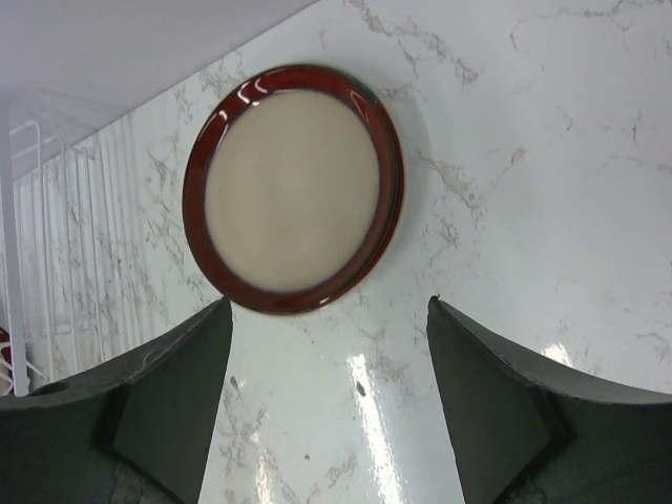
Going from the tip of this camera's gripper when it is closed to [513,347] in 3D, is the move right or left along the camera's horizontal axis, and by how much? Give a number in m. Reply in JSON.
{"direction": "right", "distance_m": 0.045}

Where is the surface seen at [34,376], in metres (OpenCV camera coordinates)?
(-0.382, 0.157, 0.516)

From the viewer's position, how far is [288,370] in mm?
365

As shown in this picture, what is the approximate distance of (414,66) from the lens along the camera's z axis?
0.332 meters

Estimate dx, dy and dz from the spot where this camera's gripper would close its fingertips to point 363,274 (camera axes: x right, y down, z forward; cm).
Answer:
(2.4, -0.5, 15.6)

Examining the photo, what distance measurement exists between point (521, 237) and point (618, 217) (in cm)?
6.1

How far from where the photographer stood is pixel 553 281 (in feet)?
0.928

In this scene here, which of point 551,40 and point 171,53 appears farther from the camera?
point 171,53

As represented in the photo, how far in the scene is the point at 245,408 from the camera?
38.2cm

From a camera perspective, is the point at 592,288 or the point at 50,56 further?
the point at 50,56

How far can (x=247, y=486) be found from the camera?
377 mm

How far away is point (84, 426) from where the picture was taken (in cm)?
6.2

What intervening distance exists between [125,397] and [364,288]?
0.897 feet

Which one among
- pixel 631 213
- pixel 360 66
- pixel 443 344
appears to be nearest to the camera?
pixel 443 344

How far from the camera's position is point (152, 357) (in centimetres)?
9.3

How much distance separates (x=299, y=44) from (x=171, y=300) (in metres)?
0.283

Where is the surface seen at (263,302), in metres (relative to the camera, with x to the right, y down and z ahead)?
(-0.057, 0.040, 0.331)

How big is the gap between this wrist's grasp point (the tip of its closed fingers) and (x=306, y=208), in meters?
0.184

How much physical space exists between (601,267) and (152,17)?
0.402m

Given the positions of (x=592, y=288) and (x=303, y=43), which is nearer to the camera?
(x=592, y=288)

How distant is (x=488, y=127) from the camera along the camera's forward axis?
0.306 m

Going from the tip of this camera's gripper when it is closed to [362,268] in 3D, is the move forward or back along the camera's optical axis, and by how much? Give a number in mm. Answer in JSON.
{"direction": "forward", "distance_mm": 147}

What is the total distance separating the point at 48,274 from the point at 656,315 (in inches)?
24.44

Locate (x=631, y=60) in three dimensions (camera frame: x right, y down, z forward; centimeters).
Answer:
(19.8, -12.9, 27.1)

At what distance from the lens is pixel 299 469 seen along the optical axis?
356mm

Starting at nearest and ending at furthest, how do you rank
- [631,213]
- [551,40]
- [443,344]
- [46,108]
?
[443,344] < [631,213] < [551,40] < [46,108]

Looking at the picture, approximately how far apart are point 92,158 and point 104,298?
170 mm
